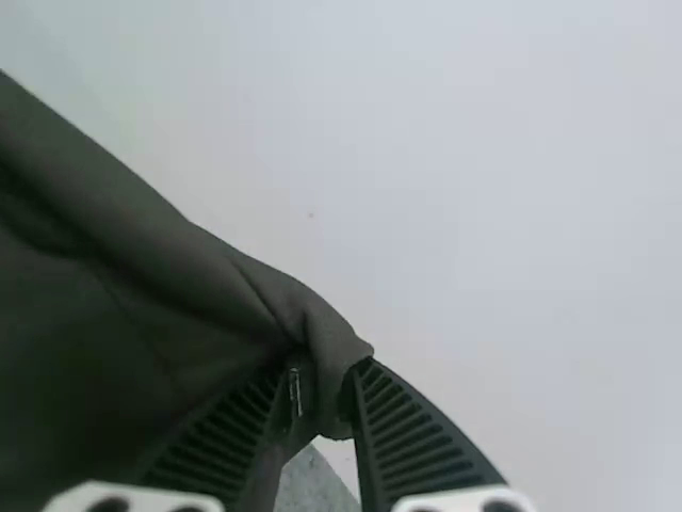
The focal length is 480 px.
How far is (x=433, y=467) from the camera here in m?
0.083

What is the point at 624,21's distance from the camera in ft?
0.669
